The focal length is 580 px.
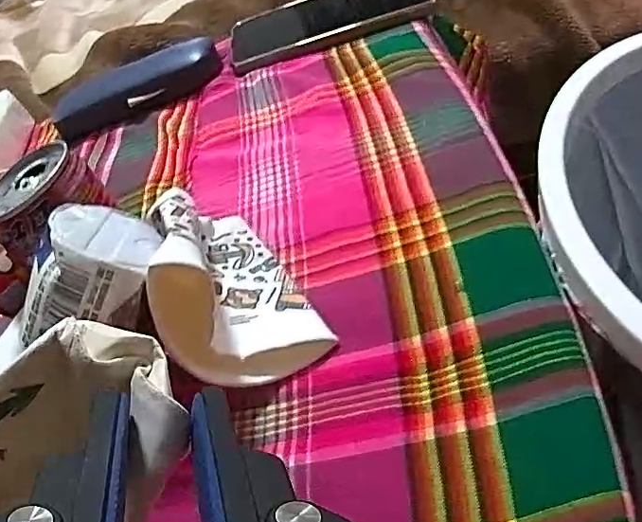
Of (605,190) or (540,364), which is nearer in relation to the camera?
(540,364)

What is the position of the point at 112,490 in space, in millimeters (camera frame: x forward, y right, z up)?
(80, -30, -35)

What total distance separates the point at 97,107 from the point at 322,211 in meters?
0.243

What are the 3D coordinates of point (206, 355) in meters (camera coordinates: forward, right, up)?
(0.196, -0.039, -0.033)

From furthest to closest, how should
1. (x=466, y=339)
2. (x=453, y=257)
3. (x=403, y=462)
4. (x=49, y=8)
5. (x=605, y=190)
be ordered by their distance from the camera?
1. (x=49, y=8)
2. (x=605, y=190)
3. (x=453, y=257)
4. (x=466, y=339)
5. (x=403, y=462)

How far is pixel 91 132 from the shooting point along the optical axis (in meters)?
0.431

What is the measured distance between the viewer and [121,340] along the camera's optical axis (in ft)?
0.408

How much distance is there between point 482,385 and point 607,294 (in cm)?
5.4

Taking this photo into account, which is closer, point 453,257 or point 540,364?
point 540,364

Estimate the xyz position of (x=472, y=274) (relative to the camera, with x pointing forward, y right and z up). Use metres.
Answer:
(0.220, 0.059, -0.005)

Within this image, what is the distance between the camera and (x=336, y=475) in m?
0.180

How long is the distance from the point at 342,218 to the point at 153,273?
0.367 feet

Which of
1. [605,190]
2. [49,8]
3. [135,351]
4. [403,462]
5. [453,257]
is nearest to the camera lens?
[135,351]

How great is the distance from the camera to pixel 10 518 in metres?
0.068

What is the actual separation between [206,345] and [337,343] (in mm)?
50

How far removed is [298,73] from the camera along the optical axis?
1.232ft

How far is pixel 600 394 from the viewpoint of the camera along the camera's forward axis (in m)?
0.176

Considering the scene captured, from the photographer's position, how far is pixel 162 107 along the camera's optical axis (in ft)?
1.361

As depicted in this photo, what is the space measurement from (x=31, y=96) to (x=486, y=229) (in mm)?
634

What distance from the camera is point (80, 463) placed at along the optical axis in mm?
85

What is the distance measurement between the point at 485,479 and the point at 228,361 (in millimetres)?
97

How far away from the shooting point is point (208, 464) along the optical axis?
0.296 feet
